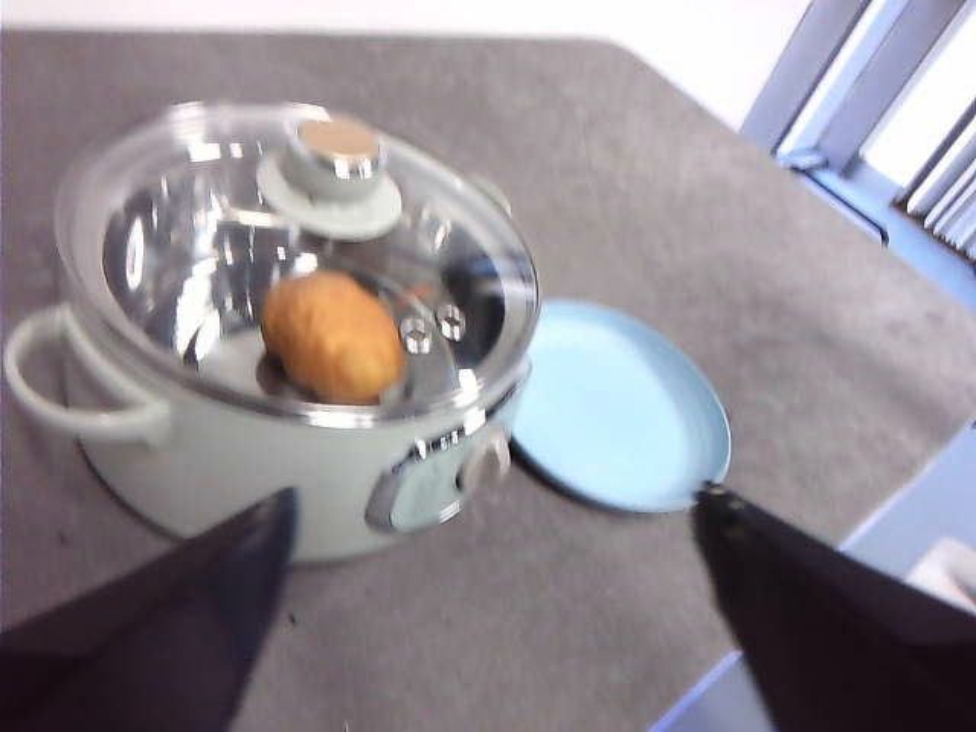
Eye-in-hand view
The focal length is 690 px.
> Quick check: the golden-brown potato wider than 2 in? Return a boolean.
True
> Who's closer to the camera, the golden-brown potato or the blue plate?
The golden-brown potato.
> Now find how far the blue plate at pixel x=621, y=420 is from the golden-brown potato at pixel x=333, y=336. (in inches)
10.1 in.
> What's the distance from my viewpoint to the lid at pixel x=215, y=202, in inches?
16.0 in.
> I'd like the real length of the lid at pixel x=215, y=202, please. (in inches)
9.4 in.
